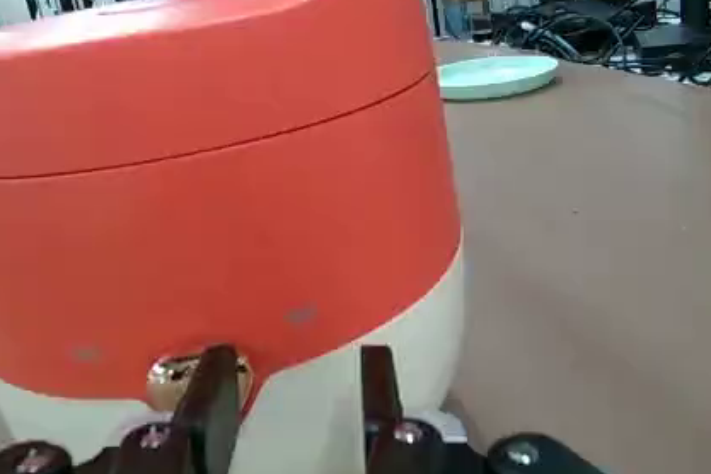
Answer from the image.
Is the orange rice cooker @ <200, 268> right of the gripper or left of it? left
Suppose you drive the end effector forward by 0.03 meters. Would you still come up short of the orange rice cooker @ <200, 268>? nope
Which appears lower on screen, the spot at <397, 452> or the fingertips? the spot at <397, 452>
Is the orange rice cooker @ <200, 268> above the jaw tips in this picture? yep
